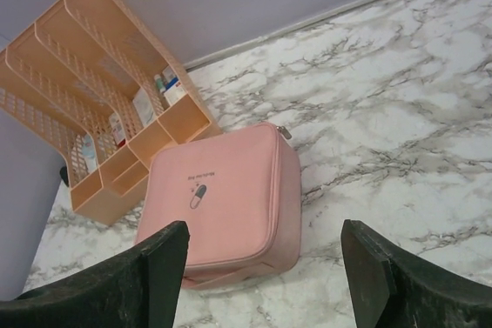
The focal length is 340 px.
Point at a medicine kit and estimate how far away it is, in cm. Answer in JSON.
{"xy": [223, 204], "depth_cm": 49.6}
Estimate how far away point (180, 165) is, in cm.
57.1
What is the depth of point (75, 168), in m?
0.771
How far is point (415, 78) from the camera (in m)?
0.571
